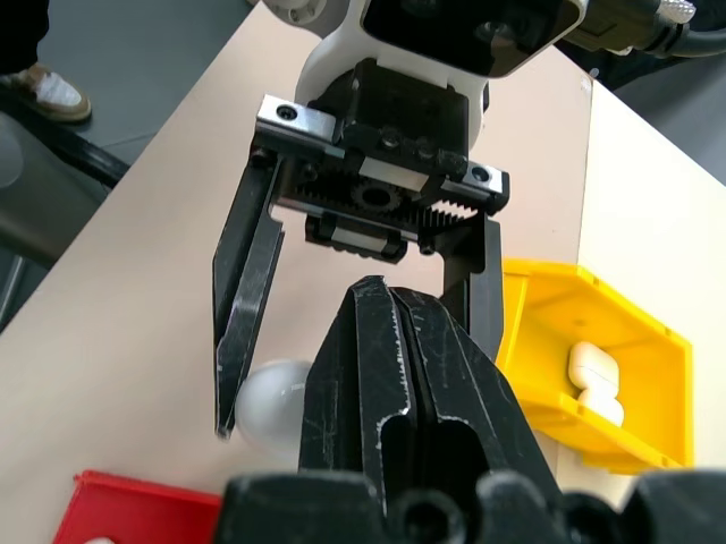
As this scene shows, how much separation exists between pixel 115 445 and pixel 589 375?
1.141 ft

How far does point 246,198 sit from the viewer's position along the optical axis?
0.399 feet

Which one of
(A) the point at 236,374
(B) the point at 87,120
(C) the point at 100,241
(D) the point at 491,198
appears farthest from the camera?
(B) the point at 87,120

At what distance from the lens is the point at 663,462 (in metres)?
0.31

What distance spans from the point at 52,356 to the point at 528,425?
25.3 cm

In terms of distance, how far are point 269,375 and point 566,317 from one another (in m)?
0.31

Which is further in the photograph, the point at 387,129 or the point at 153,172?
the point at 153,172

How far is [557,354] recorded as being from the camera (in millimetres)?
379

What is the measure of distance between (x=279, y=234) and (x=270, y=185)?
0.55 inches

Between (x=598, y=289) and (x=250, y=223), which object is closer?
(x=250, y=223)

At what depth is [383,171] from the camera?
0.12 metres

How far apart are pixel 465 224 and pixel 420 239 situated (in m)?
0.02

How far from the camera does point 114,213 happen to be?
26.8 centimetres

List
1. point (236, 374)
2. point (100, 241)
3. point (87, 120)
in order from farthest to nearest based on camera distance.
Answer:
point (87, 120)
point (100, 241)
point (236, 374)

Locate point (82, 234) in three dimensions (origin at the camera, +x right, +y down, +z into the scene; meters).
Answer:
(-0.159, -0.021, 0.257)

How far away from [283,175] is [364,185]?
0.92 inches

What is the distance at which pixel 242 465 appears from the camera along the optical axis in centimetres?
25.3

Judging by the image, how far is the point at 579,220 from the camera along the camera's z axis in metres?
0.46

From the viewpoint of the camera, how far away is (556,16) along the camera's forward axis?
0.315 ft

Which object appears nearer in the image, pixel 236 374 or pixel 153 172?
pixel 236 374

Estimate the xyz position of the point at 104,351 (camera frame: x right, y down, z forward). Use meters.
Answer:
(-0.139, 0.045, 0.244)

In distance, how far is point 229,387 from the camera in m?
0.10

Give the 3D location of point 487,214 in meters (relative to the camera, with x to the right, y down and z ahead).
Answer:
(0.039, -0.017, 0.135)
